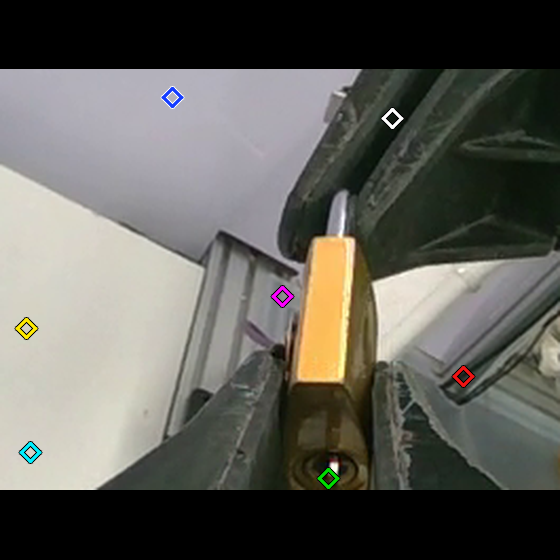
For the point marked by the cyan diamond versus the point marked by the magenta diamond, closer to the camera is the point marked by the cyan diamond.
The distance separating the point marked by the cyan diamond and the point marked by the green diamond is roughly 579 mm.
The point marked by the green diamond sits 123 mm from the camera.
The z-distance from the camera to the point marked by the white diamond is 174 mm.
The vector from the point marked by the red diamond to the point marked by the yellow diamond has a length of 459 mm.
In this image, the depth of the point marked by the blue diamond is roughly 841 mm.
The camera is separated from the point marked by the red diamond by 964 mm.
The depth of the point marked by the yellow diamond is 738 mm.
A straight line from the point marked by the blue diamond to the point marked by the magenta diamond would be 225 mm long.
